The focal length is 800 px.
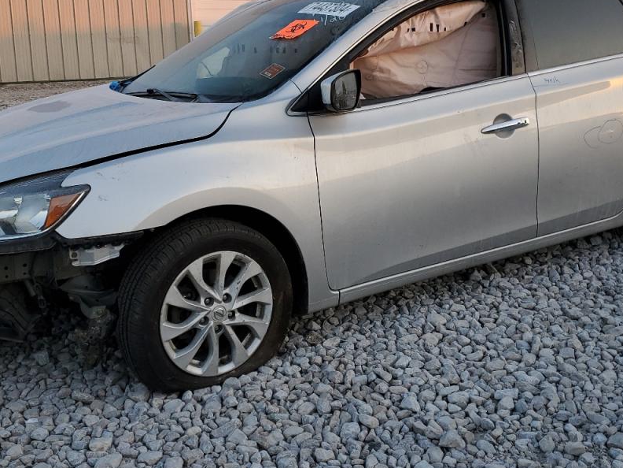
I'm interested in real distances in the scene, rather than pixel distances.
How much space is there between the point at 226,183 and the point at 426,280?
1.66m

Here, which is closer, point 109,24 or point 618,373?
point 618,373

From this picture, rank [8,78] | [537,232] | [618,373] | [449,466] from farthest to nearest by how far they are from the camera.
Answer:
[8,78] > [537,232] > [618,373] > [449,466]

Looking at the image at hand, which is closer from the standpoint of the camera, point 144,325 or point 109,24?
point 144,325

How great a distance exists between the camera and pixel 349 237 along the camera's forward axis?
3518 mm

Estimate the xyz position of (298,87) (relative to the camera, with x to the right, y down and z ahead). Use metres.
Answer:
(-0.06, -0.64, 3.47)

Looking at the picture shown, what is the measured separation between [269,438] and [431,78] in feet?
6.28

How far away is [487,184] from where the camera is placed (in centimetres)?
387

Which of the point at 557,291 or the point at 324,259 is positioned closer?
the point at 324,259

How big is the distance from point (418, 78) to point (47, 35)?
11.9m

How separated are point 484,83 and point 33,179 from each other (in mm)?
2180

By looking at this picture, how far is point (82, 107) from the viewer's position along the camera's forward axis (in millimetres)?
3779

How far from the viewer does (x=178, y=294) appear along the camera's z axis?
3.15 meters

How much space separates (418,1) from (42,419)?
8.22 feet

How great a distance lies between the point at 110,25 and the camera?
1476 cm

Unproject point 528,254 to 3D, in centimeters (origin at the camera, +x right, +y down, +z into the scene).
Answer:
(131, 12, 482)

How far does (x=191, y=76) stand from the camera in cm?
409

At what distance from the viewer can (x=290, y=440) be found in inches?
118

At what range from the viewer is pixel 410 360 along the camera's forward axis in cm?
356

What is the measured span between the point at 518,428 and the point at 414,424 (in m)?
0.38

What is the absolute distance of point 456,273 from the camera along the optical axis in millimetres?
4569

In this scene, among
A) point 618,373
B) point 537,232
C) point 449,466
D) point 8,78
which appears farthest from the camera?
point 8,78

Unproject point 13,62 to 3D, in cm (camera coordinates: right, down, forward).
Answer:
(-526, -302, 1406)
